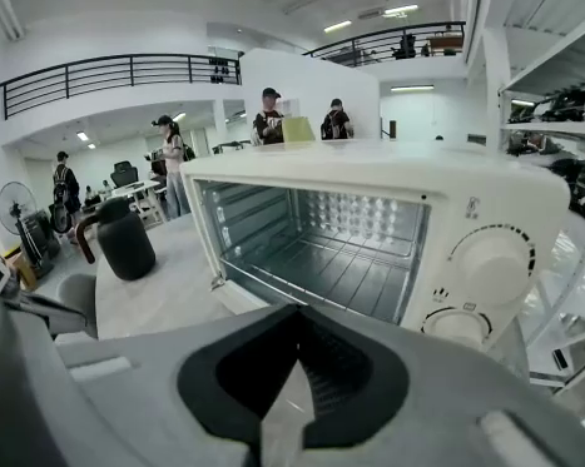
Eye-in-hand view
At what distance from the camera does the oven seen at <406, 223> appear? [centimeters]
approx. 32.9 cm
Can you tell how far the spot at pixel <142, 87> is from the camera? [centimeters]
approx. 280.9 cm
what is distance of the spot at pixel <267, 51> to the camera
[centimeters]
approx. 326.1 cm
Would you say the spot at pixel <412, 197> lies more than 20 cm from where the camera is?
no
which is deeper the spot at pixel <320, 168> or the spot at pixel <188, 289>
the spot at pixel <188, 289>
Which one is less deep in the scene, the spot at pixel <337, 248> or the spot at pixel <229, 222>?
the spot at pixel <229, 222>
